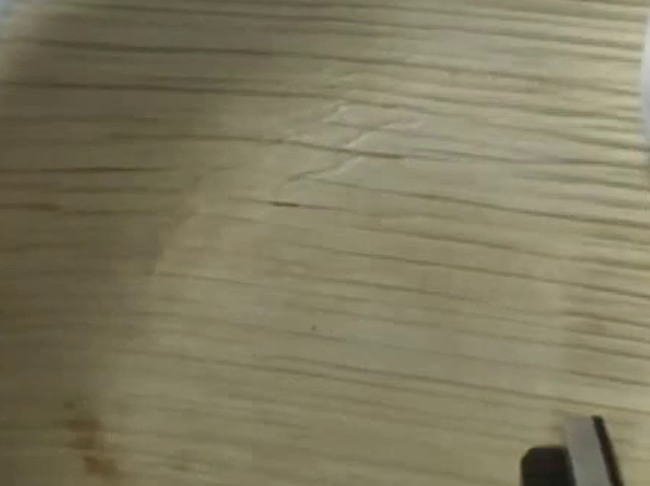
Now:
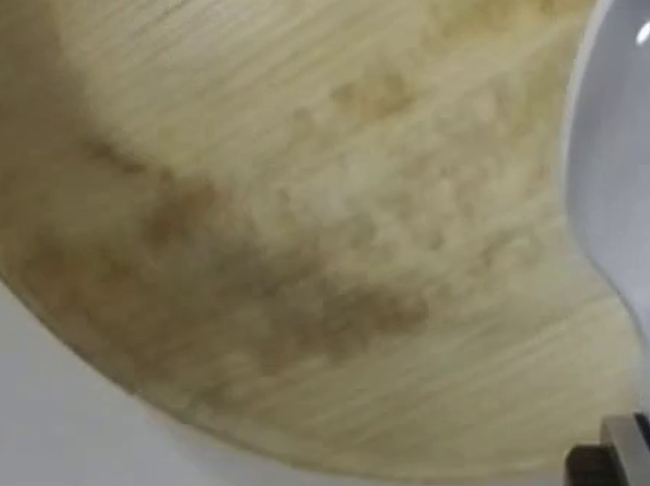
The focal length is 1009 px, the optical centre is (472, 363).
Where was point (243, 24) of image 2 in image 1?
out of view
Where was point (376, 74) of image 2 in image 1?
out of view
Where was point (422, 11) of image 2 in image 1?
out of view
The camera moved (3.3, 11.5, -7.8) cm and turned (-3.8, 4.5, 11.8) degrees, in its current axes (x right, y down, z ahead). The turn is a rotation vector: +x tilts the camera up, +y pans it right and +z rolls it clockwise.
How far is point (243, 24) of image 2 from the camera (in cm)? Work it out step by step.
In image 1: out of view, so can't triangulate
Depth ≈ 24.9 cm
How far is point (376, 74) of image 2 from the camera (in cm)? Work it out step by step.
In image 1: out of view, so can't triangulate
Depth ≈ 25.6 cm
